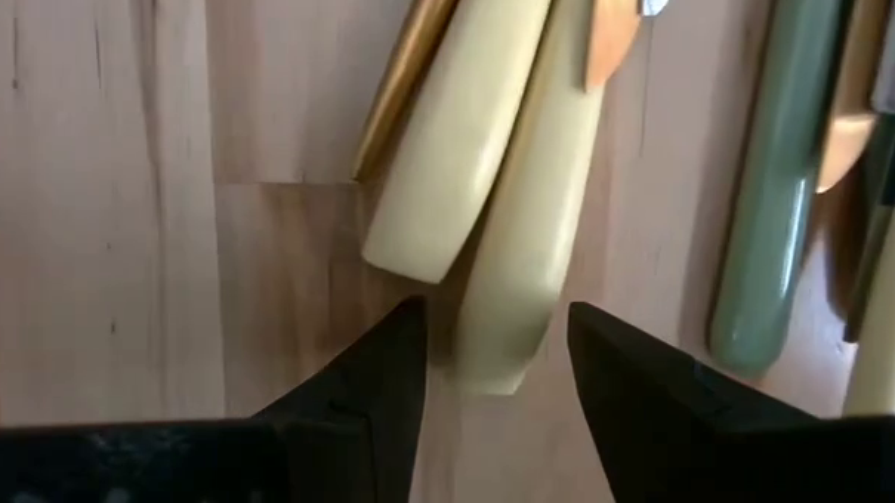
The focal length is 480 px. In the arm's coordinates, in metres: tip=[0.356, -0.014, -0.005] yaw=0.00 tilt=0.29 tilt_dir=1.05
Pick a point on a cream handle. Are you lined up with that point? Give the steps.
Cream handle: at (521, 252)
Going straight down, the gripper lands at: (509, 317)
Gap right in the picture ≈ -0.001 m
Gap up in the picture ≈ 0.017 m
Picture right, in the arm's axes = (cos(yaw), sin(yaw)) = (cos(0.00), sin(0.00)) = (1.000, 0.000)
Picture up, in the arm's axes = (-sin(yaw), cos(yaw)) = (0.000, 1.000)
Move = gap right × picture right + gap up × picture up = -0.001 × (1.000, 0.000) + 0.017 × (0.000, 1.000) = (-0.001, 0.017) m
Goal = tip + move = (0.356, -0.014) + (-0.001, 0.017) = (0.355, 0.003) m
Distance to move = √((-0.001)² + 0.017²) = 0.017 m
Lined up (within 0.02 m)? 0.017 < 0.02, so yes
